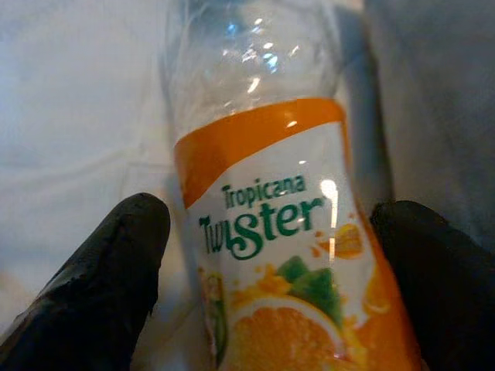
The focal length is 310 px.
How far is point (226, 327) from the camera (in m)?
0.072
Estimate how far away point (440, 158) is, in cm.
9.8
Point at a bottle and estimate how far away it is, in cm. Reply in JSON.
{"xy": [302, 295], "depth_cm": 6.8}
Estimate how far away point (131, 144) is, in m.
0.112
